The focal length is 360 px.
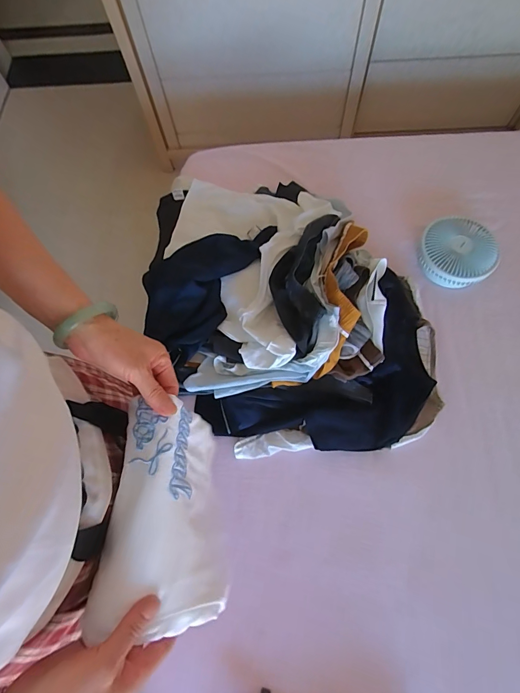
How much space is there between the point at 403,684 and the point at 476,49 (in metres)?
1.942

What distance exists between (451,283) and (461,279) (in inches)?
0.97

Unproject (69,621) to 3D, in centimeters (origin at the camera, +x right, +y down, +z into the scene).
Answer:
(-18.6, 26.8, 34.6)

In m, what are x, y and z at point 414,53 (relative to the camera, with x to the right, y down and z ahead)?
(0.612, -1.158, 1.457)

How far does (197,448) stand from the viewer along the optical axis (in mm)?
438

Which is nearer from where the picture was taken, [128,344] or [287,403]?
[128,344]

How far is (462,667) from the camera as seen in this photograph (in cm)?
65.0

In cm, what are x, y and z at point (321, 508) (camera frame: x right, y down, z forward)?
(13.3, 34.7, 76.5)

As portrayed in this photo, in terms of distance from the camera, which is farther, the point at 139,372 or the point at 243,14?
the point at 243,14

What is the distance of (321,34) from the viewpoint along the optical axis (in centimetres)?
123.6

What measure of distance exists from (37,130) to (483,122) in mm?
1997

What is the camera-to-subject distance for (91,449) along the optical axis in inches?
14.05

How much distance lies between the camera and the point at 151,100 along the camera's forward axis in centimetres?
134.6

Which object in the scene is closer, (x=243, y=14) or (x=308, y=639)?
(x=308, y=639)

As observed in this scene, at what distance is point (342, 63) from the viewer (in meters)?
1.302

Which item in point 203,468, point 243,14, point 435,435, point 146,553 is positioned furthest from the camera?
point 243,14

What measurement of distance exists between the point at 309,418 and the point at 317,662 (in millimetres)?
445

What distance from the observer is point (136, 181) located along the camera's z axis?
1.713 m

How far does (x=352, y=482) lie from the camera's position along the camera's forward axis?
0.762 metres

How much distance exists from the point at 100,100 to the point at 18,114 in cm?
41.4

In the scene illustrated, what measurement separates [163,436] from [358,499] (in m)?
0.543

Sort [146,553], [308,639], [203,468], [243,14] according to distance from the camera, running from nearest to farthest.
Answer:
1. [146,553]
2. [203,468]
3. [308,639]
4. [243,14]

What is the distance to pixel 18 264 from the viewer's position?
1.090 ft
